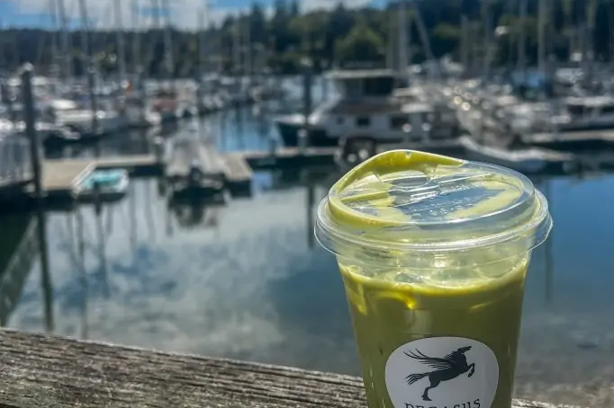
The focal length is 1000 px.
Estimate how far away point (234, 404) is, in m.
0.44
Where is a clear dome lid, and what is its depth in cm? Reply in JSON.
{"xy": [430, 206], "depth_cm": 41.3}
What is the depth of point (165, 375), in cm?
44.9
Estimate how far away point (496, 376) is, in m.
0.41
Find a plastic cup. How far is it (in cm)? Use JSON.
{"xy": [436, 306], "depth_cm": 40.6}
